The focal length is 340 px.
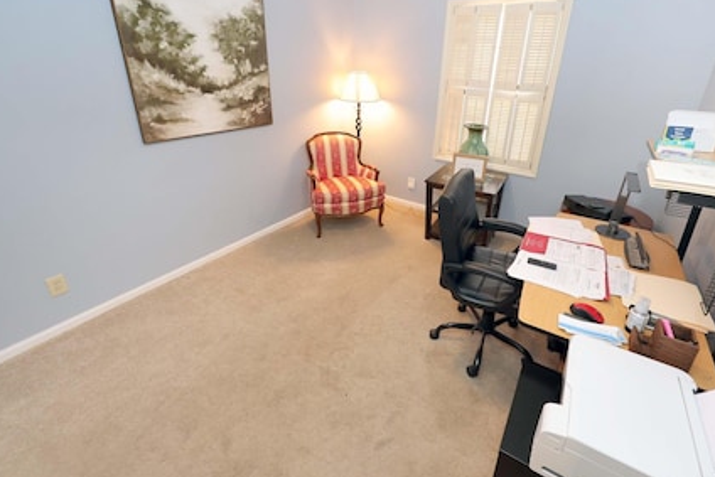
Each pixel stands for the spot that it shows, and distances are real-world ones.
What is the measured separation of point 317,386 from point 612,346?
52.9 inches

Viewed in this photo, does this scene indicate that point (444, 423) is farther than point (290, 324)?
No

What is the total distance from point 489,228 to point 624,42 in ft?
5.67

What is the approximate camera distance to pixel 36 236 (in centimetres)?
199

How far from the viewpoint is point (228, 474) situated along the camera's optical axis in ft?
5.01

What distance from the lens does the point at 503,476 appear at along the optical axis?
950mm

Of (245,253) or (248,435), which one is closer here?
(248,435)

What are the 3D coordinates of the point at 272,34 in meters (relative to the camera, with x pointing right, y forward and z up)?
(-0.66, 2.59, 1.66)

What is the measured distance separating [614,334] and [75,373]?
97.1 inches

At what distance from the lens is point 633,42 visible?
2085mm

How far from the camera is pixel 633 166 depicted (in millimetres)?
2387

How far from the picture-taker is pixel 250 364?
198cm

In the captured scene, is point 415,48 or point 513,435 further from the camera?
point 415,48

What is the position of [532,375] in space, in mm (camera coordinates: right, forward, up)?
(591, 1150, -438)

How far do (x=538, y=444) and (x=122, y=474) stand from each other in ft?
5.21

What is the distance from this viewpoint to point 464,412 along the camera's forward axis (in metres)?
1.69

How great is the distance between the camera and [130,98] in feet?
6.82

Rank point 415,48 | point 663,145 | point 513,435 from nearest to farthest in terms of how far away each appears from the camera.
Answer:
point 513,435
point 663,145
point 415,48

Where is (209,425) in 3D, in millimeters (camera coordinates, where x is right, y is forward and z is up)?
(-644, 1699, -813)

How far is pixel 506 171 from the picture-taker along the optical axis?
2942mm

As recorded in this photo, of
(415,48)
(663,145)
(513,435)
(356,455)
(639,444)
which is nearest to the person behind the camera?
(639,444)

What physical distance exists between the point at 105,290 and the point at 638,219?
11.6 feet

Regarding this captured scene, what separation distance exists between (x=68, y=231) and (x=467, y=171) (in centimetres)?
230
